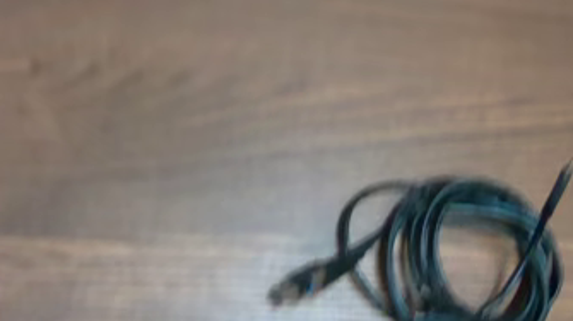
estimated depth of the surface at (519, 55) ... 46.0 cm.
range to the surface at (534, 2) ... 49.0 cm.
lens-to-surface at (122, 316) distance ... 32.3 cm.
the surface at (407, 111) camera distance ... 41.6 cm.
point-to-point distance the surface at (221, 274)–the surface at (413, 255) ... 12.4 cm.
